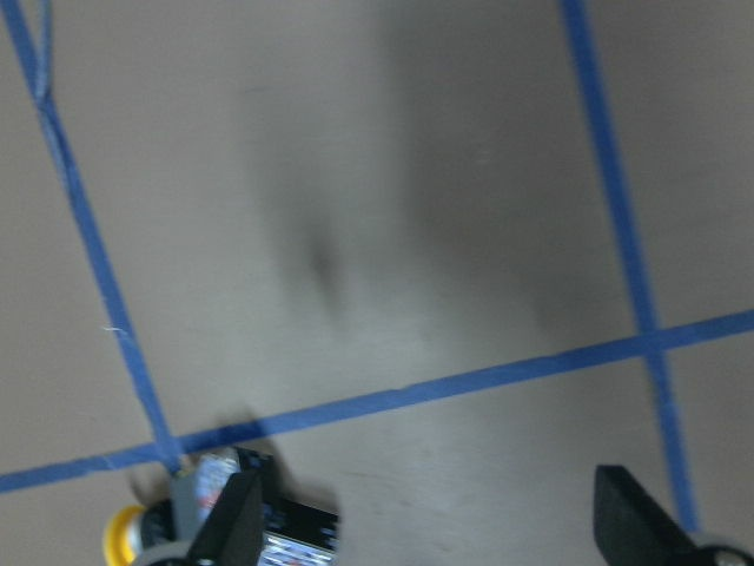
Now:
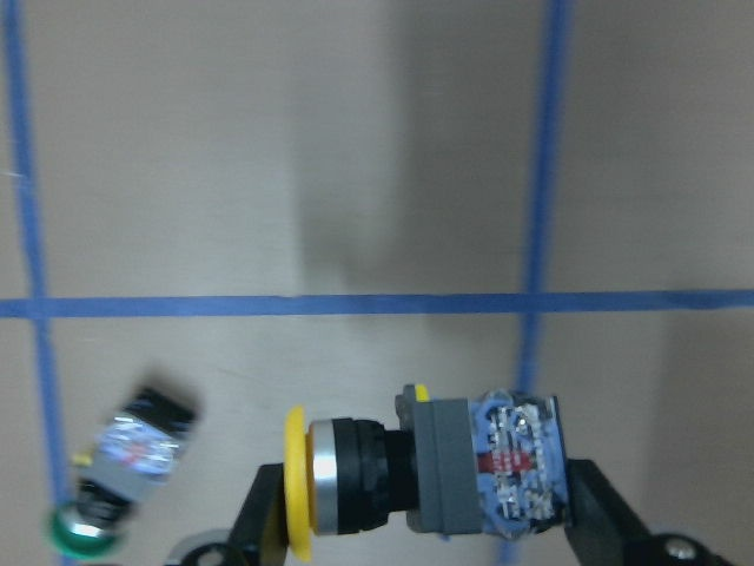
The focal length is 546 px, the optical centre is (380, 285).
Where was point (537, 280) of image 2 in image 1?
[655, 317]
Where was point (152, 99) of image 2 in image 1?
[231, 230]
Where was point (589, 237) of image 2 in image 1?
[701, 261]
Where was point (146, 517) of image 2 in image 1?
out of view
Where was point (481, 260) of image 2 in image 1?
[589, 310]
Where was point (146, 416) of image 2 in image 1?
[292, 536]
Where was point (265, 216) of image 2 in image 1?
[360, 315]
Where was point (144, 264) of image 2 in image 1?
[254, 387]
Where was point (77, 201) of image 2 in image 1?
[180, 341]
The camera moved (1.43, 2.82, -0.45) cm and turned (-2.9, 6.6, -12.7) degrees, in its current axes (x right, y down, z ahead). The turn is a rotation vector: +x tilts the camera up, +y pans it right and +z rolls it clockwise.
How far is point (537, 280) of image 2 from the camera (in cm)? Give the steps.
Match in image 1: (655, 317)
Lens distortion: small
Corrected for the turn = (655, 317) rotated by (2.9, -6.6, 12.7) degrees = (570, 338)
Parallax in y = 338 − 280 = 58 px
Pixels from centre = 338 − 285 = 53 px
Depth = (focal length × move down − pixels from centre × move ahead) / parallax = (546 × 2.82 − 53 × (-0.45)) / 58 = (1539.72 − (-23.85)) / 58 = 1563.57 / 58 = 27.0 cm
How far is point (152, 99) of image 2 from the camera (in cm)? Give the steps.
Match in image 1: (231, 230)
Lens distortion: small
Corrected for the turn = (231, 230) rotated by (2.9, -6.6, 12.7) degrees = (180, 159)
Parallax in y = 159 − 99 = 60 px
Pixels from centre = 159 − 285 = -126 px
Depth = (focal length × move down − pixels from centre × move ahead) / parallax = (546 × 2.82 − (-126) × (-0.45)) / 60 = (1539.72 − 56.7) / 60 = 1483.02 / 60 = 24.7 cm
